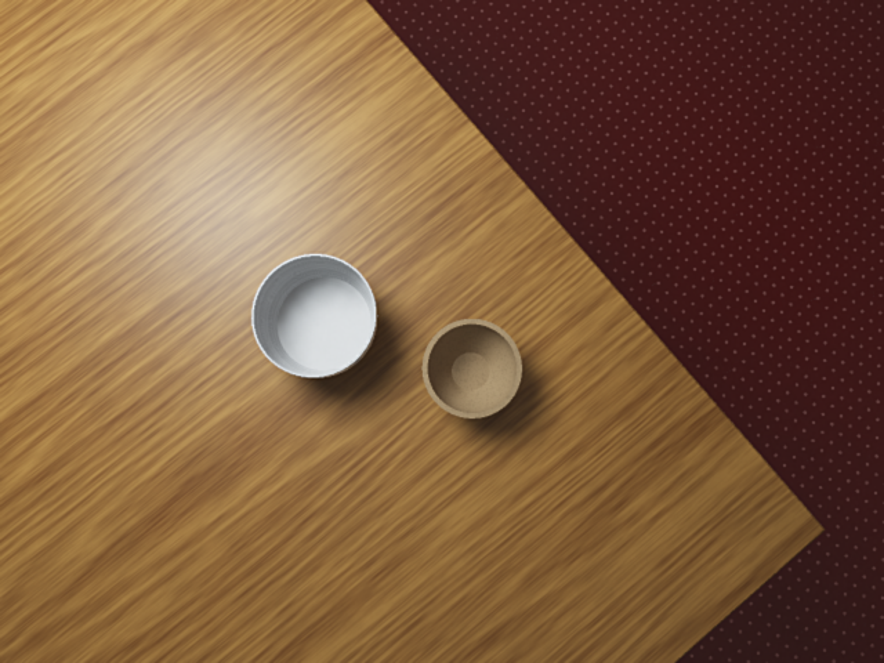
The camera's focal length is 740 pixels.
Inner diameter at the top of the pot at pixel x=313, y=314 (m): 0.114 meters
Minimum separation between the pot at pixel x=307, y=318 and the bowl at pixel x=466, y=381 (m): 0.051 meters
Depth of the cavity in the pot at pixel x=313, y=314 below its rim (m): 0.057 meters
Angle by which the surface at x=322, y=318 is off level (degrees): 0 deg
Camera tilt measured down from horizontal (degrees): 83 deg
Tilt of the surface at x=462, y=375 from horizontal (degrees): 1 deg
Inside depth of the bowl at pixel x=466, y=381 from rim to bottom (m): 0.042 meters
